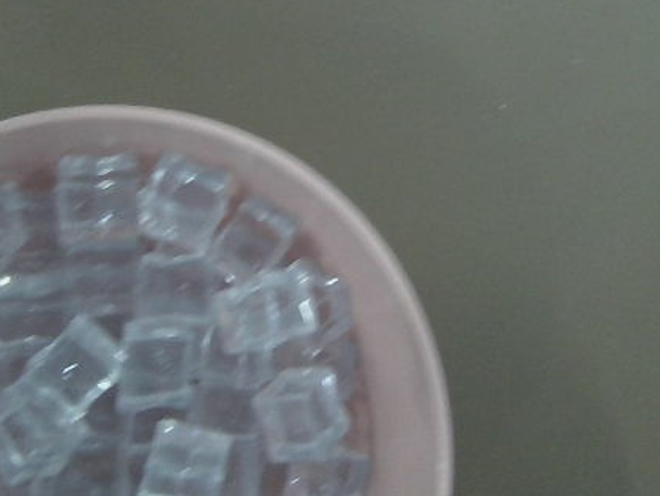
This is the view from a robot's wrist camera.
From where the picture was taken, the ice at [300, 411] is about 9.2 inches away.
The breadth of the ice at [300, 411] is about 1.1 inches.
